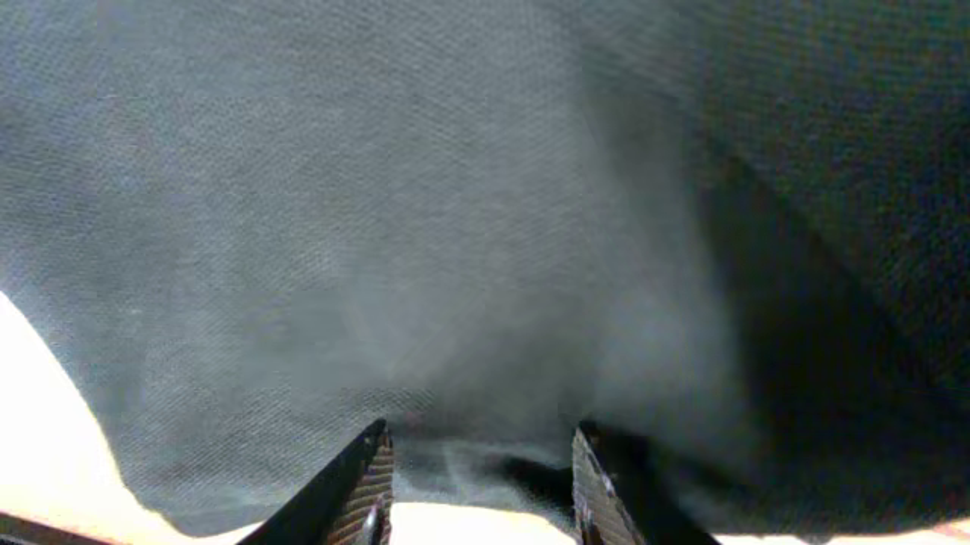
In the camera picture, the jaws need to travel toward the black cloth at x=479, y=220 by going up.
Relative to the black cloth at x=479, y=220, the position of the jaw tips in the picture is lower.
